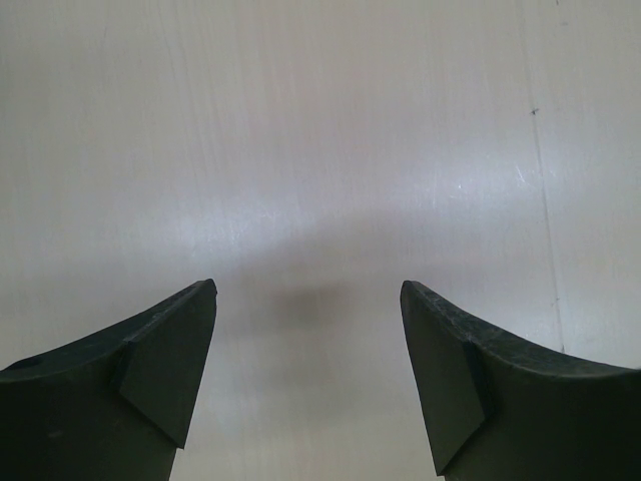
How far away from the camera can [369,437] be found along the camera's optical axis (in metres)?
0.218

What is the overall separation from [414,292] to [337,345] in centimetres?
9.4

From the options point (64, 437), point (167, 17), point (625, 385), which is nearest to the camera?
point (625, 385)

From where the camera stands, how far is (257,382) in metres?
0.216

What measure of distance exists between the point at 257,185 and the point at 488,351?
0.160 m

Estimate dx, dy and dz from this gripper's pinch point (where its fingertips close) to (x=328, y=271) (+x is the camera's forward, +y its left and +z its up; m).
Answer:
(0.066, -0.008, 0.003)

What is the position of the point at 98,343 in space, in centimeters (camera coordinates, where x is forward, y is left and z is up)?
(8.8, 5.1, -2.2)

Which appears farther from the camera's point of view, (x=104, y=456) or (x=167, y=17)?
(x=167, y=17)

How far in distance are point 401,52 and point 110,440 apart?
21.5 centimetres

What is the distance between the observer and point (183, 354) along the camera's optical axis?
0.116 m

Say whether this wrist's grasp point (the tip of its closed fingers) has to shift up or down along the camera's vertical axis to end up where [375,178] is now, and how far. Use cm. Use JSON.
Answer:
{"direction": "up", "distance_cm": 5.3}

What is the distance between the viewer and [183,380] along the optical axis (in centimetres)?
11.6

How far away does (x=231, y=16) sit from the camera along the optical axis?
211 millimetres

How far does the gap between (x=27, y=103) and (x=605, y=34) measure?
0.318 meters

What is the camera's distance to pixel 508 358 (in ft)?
0.246

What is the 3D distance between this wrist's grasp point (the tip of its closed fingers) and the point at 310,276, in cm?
6.6

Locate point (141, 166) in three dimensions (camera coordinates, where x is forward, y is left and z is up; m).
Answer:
(0.212, 0.099, 0.043)

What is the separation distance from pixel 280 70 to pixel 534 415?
203mm

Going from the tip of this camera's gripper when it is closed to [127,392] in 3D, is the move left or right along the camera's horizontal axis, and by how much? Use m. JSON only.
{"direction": "left", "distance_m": 0.036}

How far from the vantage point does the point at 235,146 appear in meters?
0.213

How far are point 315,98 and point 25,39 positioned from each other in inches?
6.30

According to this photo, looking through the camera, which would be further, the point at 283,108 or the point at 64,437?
the point at 283,108

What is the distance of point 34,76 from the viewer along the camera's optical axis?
21.0cm

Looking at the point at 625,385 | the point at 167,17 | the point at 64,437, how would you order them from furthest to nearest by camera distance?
the point at 167,17 > the point at 64,437 > the point at 625,385

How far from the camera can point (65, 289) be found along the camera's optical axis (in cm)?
21.3

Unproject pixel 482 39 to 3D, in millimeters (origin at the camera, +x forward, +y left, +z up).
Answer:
(213, -87, 113)
